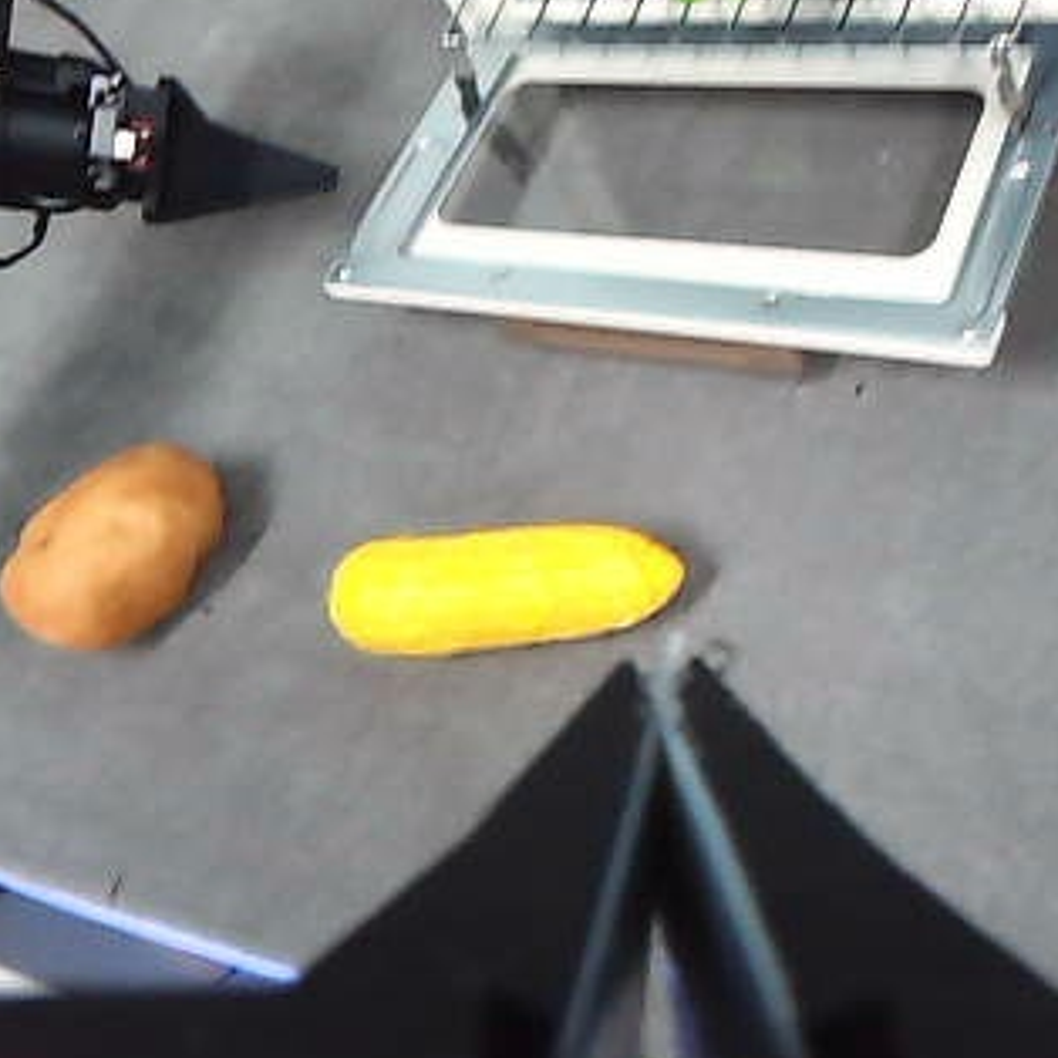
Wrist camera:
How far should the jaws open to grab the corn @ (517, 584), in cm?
Around 4.0cm.
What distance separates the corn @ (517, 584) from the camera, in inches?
Around 20.8in.
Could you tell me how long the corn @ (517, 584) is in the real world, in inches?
Around 5.2in.
